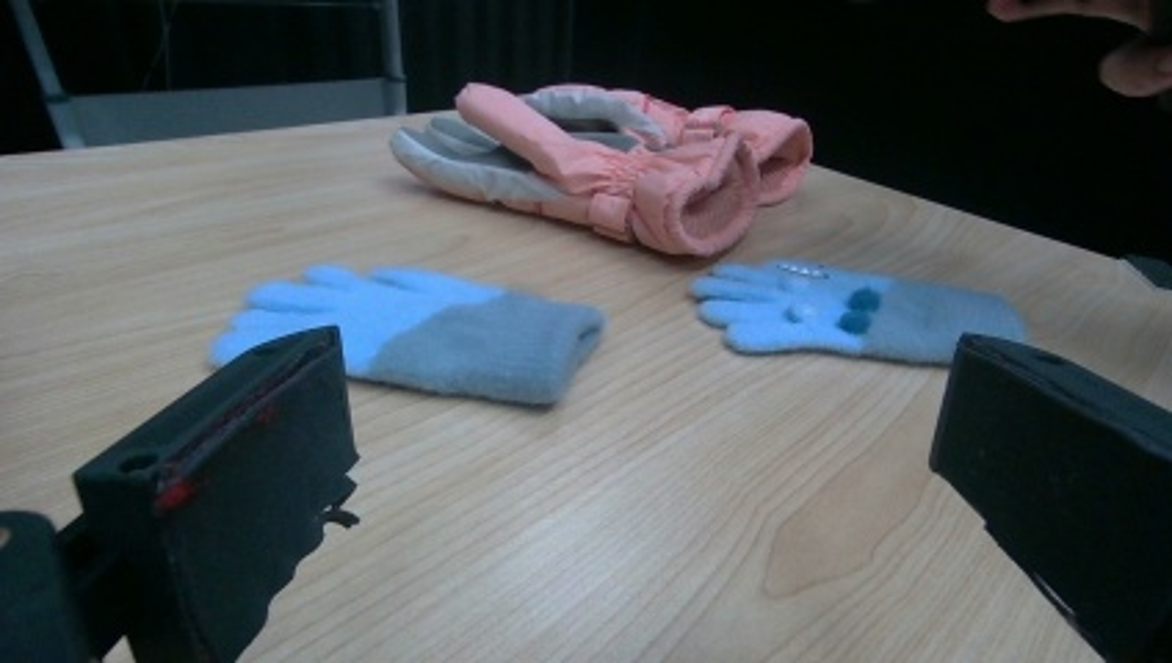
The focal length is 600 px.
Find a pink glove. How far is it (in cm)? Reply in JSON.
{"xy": [670, 200], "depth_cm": 27.8}
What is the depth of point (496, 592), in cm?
14.4
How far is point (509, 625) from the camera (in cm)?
13.7
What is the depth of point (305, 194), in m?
0.349
